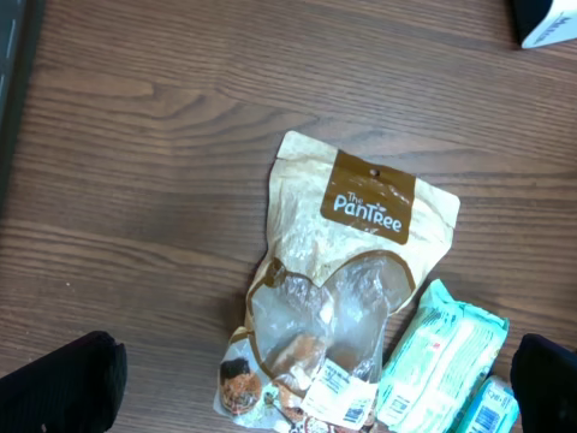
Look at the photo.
Determine the axial distance between the fingertips and the teal packet at pixel <445, 354>. In centimeters, please.
Answer: 15.4 centimetres
Determine the axial distance between the fingertips and the tan Pantree snack bag at pixel <362, 220>. In centimeters, please.
Answer: 18.5 centimetres
Determine the axial distance between the fingertips and the white barcode scanner at pixel <554, 22>. In centimeters, please.
Answer: 25.6 centimetres
What left-right shift would put the TCP in line with the tan Pantree snack bag at pixel <362, 220>? In centimeters, please.
Answer: 4.1 centimetres right
